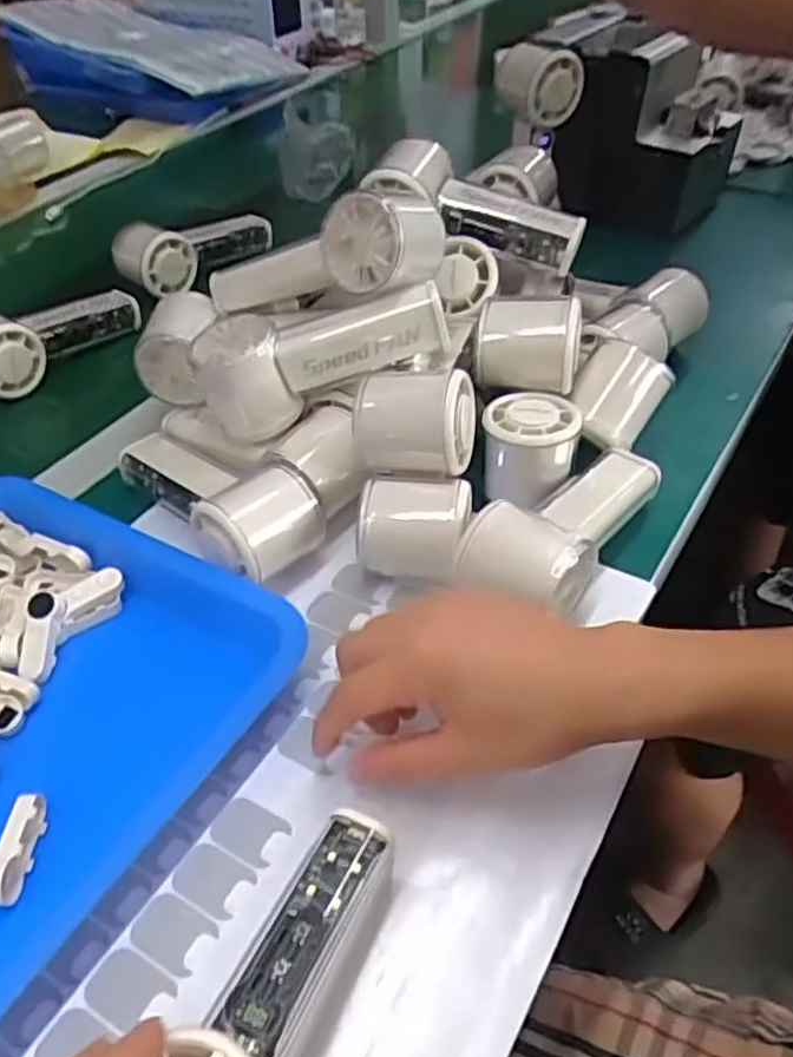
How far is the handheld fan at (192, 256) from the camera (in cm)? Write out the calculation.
Edge pixels: (111, 257), (273, 246)
True span ≈ 15.1 cm
Span in the image = √((273 − 111)² + (257 − 246)²) = 162 px
Focal length ≈ 790 px
Depth = focal length × true span ÷ span in the image = 790 × 15.1 ÷ 162 = 73.6 cm
